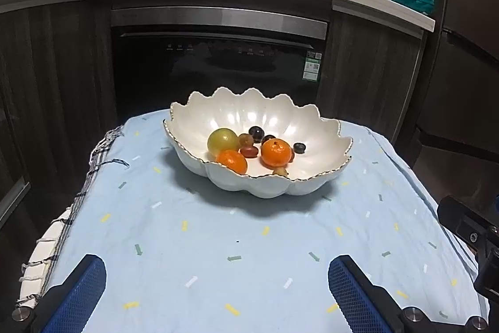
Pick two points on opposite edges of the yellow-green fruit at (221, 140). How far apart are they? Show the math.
Physical span ≈ 4.5 cm
Edges: (207, 145), (237, 136)
Span in pixels = √((237 − 207)² + (145 − 136)²) = 31 px
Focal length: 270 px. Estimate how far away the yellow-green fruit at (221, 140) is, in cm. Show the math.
Depth = focal length × physical span / span in pixels = 270 × 4.5 / 31 = 39.2 cm
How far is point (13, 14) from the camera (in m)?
0.296
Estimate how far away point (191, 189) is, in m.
0.359
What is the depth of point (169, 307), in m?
0.224
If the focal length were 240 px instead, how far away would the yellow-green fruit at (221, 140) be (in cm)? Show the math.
Depth = focal length × physical span / span in pixels = 240 × 4.5 / 31 = 34.8 cm
